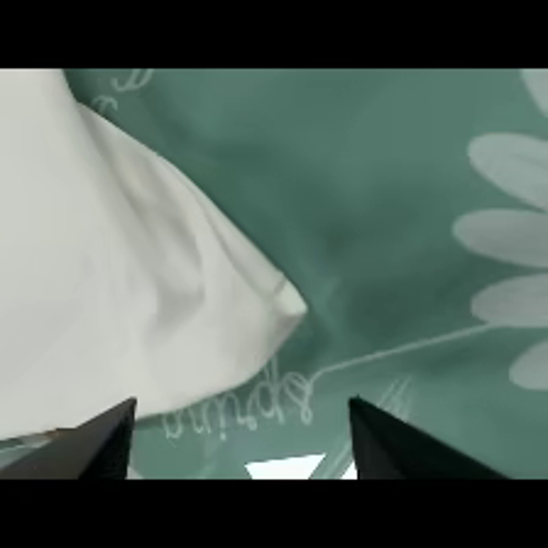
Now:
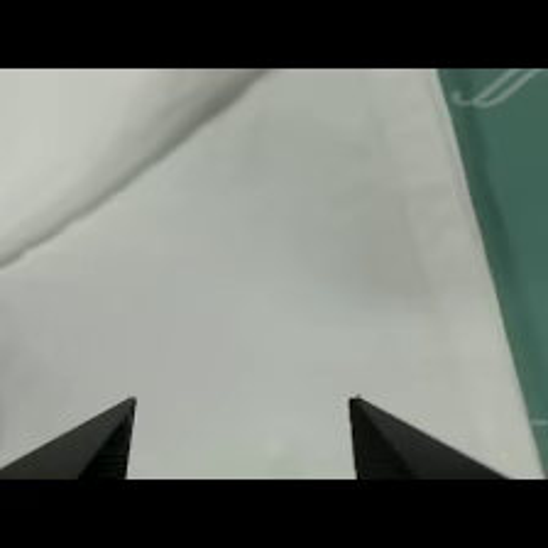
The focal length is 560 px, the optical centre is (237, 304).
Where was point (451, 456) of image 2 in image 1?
on the gripper
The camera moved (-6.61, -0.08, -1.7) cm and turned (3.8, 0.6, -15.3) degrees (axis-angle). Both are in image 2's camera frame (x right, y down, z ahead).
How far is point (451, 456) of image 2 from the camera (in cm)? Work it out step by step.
Same point in image 1: it moves with the camera, so can't triangulate
Estimated depth ~ 14.4 cm
